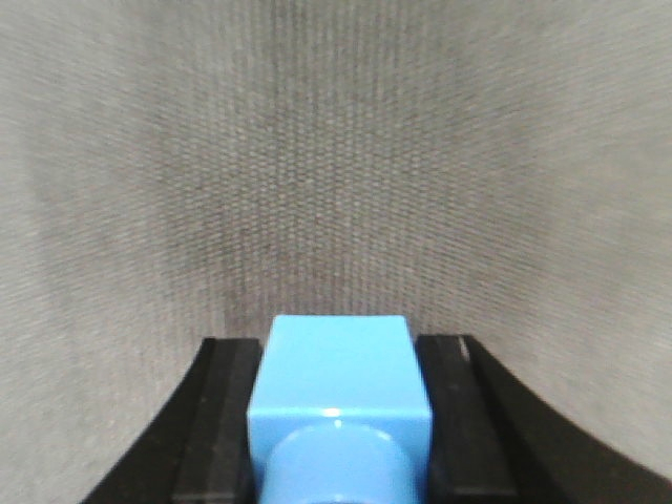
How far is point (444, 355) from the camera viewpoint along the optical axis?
0.324 ft

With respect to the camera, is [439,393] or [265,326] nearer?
[439,393]

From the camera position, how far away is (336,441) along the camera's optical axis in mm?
78

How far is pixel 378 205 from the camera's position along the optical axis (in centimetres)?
13.6

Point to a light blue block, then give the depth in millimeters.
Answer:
(338, 383), 87 millimeters

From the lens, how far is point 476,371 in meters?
0.10

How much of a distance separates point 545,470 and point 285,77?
0.10m

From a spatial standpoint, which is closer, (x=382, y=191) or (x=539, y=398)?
(x=539, y=398)

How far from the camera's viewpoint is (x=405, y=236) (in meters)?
0.14

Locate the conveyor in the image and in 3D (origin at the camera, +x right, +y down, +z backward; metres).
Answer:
[336, 156], at (0.001, -0.020, -0.134)

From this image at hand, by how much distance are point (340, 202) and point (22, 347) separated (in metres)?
0.10

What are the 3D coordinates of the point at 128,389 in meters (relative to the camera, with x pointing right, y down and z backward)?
(-0.059, 0.044, -0.152)

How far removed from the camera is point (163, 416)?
0.09m

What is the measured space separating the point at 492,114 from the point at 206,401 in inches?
3.71

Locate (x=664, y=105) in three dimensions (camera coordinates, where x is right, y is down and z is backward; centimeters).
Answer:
(7.9, -3.1, -12.6)

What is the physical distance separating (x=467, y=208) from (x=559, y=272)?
1.19 inches

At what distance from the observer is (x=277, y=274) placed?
0.14 meters

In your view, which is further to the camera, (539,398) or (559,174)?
(559,174)

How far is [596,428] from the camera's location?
148 millimetres
